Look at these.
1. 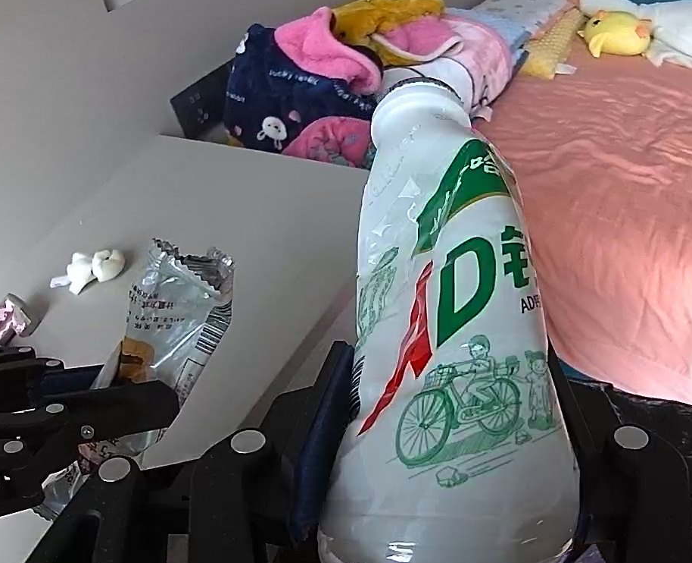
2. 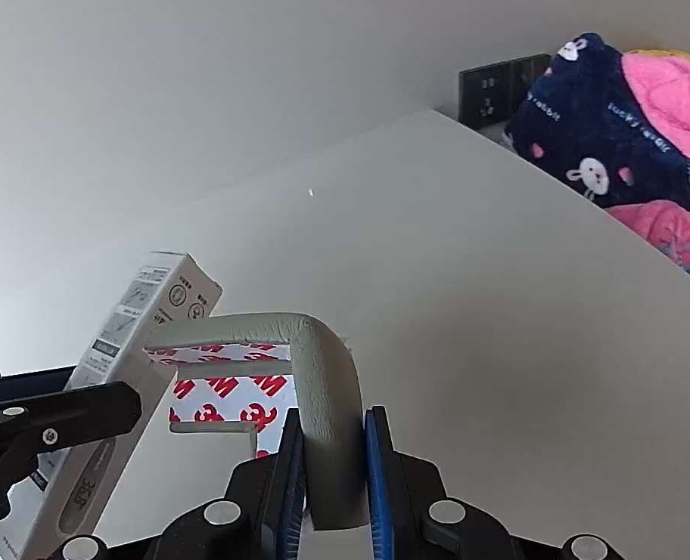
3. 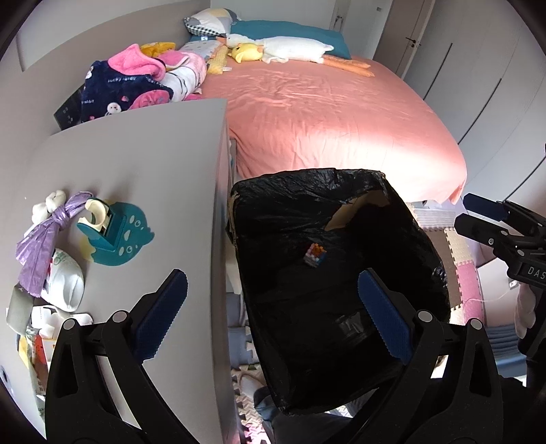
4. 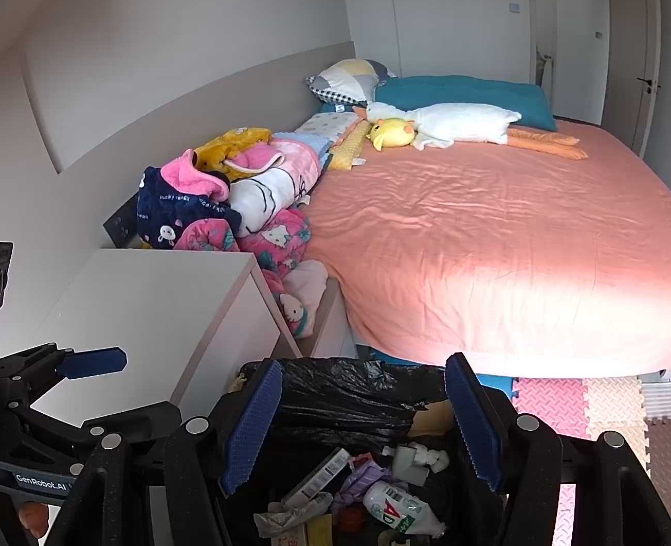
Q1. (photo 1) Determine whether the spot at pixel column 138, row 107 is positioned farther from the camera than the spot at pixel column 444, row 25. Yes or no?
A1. No.

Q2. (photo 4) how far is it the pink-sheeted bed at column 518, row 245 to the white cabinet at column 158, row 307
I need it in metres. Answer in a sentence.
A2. The distance is about 0.869 meters.

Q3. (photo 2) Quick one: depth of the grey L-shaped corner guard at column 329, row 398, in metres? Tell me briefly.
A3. 0.109 meters from the camera.

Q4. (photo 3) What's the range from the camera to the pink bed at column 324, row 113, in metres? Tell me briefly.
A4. Approximately 0.854 meters.

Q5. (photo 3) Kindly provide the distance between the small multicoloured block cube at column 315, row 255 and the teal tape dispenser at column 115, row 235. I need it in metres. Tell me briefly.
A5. About 0.410 meters apart.

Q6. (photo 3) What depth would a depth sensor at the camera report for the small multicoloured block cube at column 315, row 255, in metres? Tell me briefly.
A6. About 0.483 meters.

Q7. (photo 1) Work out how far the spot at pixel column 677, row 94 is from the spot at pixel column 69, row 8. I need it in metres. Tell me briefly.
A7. roughly 1.300 meters

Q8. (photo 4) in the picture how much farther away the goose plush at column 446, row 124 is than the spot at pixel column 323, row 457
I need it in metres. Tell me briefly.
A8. About 0.809 meters further away.

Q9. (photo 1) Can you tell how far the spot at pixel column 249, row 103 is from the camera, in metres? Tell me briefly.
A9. Approximately 0.688 meters.

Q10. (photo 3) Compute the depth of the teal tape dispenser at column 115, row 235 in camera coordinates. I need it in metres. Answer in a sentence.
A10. I'd estimate 0.185 meters.

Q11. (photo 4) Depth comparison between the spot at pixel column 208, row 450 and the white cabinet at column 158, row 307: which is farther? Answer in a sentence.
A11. That's the white cabinet at column 158, row 307.

